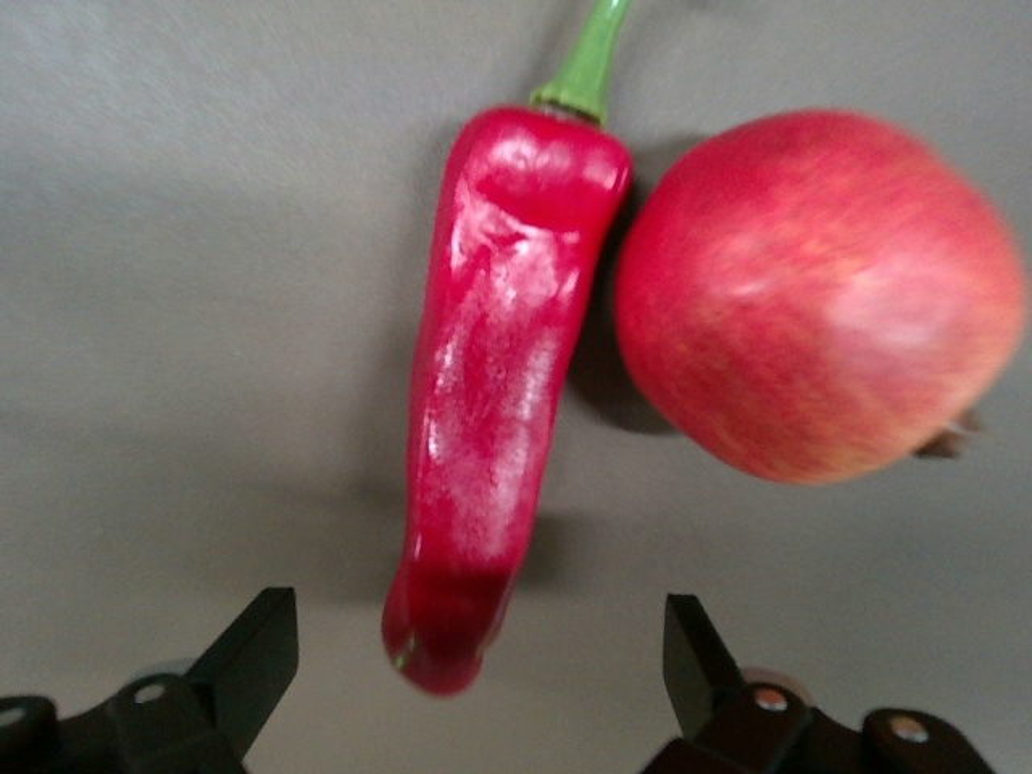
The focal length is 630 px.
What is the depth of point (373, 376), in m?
0.167
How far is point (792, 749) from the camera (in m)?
0.094
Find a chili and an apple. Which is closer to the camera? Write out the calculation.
Chili: at (491, 370), depth ≈ 13.2 cm
Apple: at (815, 299), depth ≈ 10.5 cm
Comparison: 10.5 < 13.2
Answer: apple
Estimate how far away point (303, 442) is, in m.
0.170
